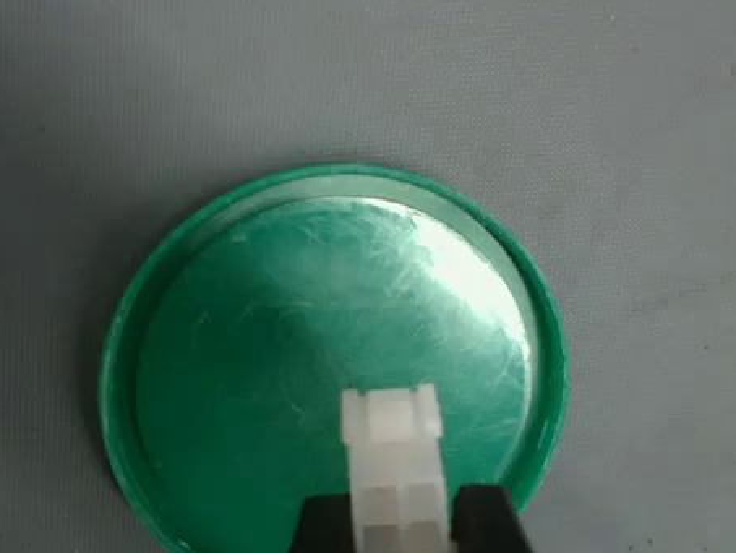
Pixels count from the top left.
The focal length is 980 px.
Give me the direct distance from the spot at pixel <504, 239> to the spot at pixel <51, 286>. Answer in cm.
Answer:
approx 8.1 cm
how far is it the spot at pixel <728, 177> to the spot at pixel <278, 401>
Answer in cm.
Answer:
About 9.2 cm.
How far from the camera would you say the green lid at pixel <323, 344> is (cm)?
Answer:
The green lid at pixel <323, 344> sits about 17.6 cm away.
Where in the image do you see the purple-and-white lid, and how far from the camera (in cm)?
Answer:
The camera can't see the purple-and-white lid from here.
